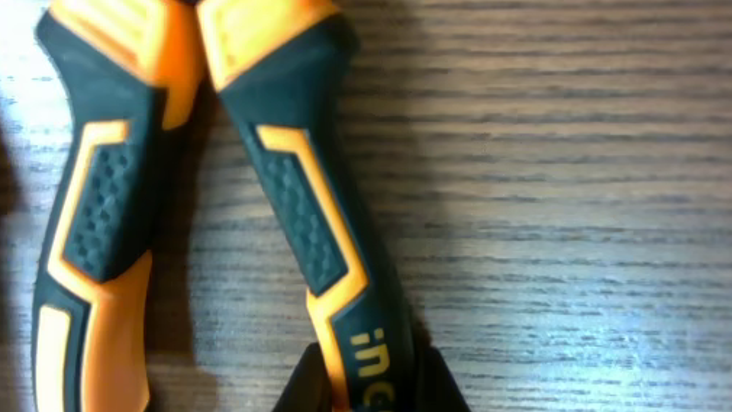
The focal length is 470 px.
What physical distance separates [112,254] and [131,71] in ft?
0.100

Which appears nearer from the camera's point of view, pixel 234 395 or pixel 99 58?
pixel 99 58

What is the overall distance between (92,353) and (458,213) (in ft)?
0.230

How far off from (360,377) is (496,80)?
5.6cm

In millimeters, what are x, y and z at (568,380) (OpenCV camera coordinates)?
(43, 37, 99)

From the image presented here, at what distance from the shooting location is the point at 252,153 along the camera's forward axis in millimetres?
75

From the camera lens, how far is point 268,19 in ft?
0.225

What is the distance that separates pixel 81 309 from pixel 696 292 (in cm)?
11.5

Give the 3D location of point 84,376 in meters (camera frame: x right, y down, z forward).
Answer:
(-0.049, 0.030, 0.083)

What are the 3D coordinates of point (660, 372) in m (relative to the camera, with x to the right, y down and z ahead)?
(0.062, 0.035, 0.097)

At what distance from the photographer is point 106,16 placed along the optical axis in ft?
0.232

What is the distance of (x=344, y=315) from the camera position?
0.077 m

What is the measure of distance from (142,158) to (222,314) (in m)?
0.038

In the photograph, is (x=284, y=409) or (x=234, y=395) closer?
(x=284, y=409)

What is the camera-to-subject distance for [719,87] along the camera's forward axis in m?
0.080

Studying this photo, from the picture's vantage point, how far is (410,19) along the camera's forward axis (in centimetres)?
7.9

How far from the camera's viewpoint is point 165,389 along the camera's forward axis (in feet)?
0.342

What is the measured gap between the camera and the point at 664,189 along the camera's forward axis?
0.283ft

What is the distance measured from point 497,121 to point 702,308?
5.7cm

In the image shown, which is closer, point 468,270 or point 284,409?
point 284,409

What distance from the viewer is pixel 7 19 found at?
0.082 m
